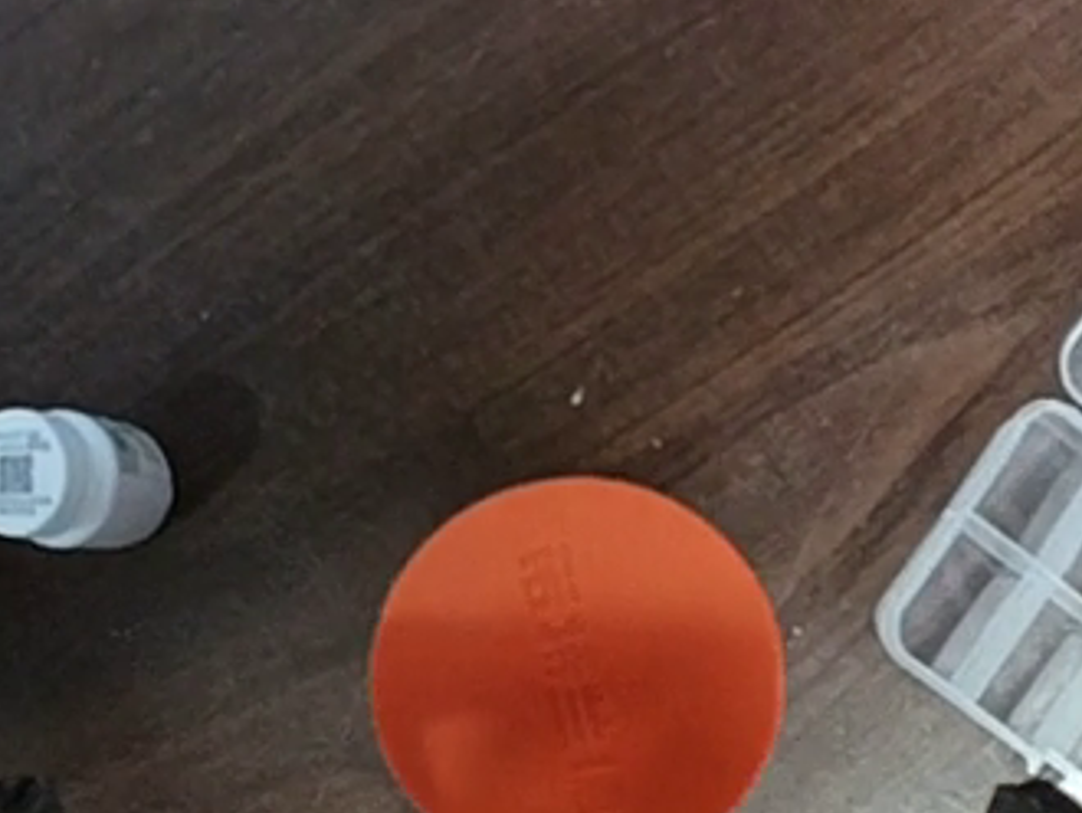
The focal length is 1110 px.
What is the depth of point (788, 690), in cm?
22.4
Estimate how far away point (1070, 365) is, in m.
0.22
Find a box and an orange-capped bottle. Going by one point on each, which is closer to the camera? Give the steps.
Box: pixel (1077, 604), depth ≈ 21.3 cm
Orange-capped bottle: pixel (575, 676), depth ≈ 12.9 cm
Compare the depths: 12.9 < 21.3
Closer to the camera: orange-capped bottle
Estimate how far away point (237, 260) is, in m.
0.26
